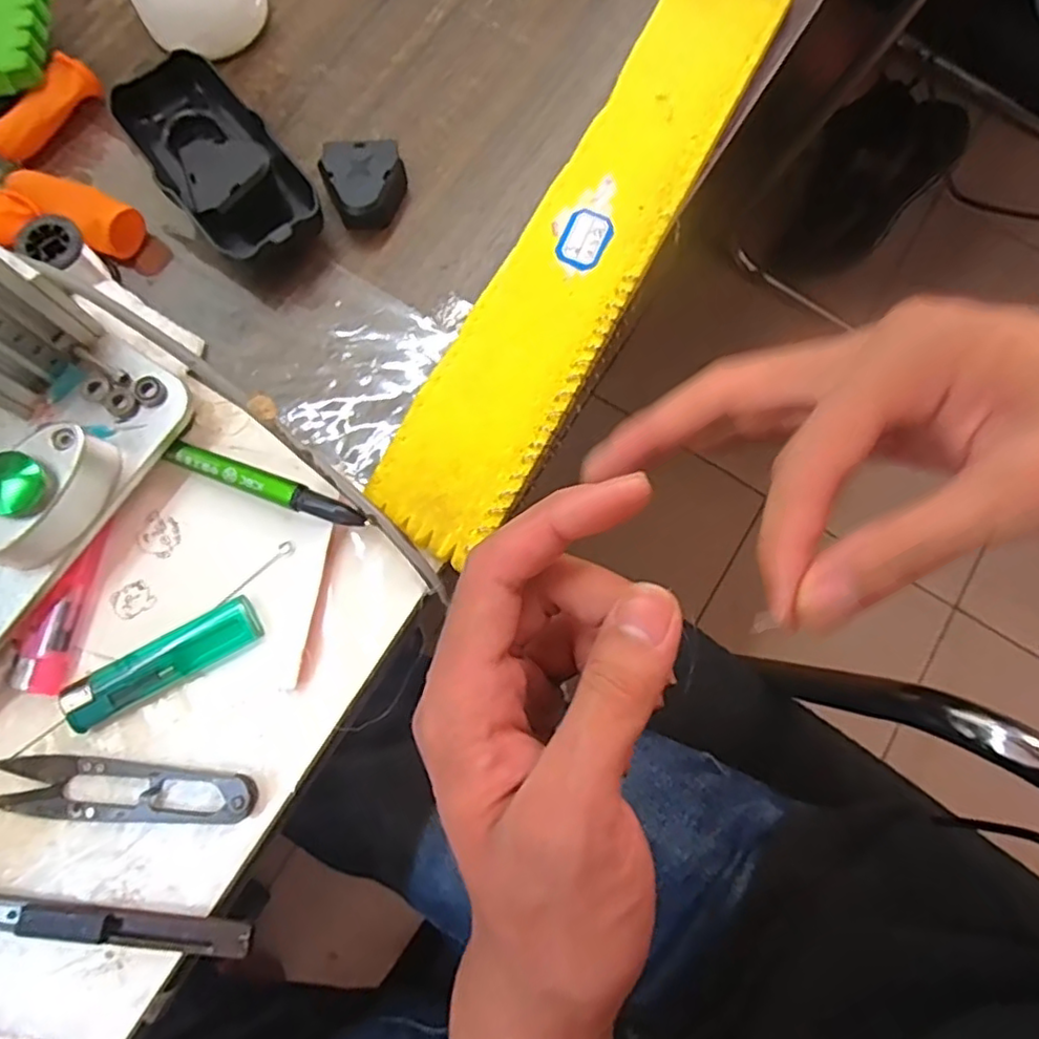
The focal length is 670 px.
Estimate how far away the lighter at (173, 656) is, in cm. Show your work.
Endpoints: (64, 716), (257, 616)
True span ≈ 8.8 cm
Span in pixels = √((257 − 64)² + (716 − 616)²) = 217 px
Distance from the camera = focal length × true span / span in pixels = 670 × 8.8 / 217 = 27.2 cm
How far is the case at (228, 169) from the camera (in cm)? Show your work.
Endpoints: (149, 70), (288, 253)
True span ≈ 10.8 cm
Span in pixels = √((288 − 149)² + (253 − 70)²) = 230 px
Distance from the camera = focal length × true span / span in pixels = 670 × 10.8 / 230 = 31.5 cm
